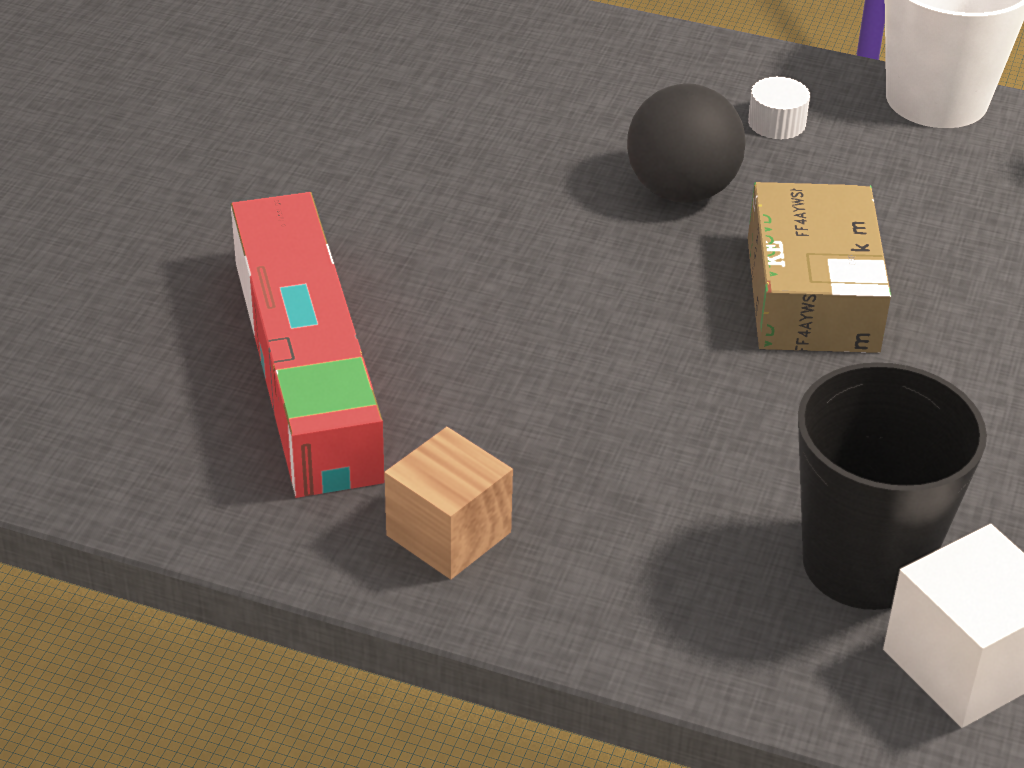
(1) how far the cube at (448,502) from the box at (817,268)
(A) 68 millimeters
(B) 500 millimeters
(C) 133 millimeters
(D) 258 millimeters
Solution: D
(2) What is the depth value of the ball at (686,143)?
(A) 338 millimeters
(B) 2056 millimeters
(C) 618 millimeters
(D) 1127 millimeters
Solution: D
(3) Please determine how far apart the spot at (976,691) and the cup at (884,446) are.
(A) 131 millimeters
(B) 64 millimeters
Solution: A
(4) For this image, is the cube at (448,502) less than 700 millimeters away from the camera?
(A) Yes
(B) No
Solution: B
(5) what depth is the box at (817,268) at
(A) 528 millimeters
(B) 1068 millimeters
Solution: B
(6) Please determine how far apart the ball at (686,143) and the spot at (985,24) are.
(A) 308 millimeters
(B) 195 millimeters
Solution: B
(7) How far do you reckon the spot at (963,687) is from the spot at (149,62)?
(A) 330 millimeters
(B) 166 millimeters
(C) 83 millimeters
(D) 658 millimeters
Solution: D
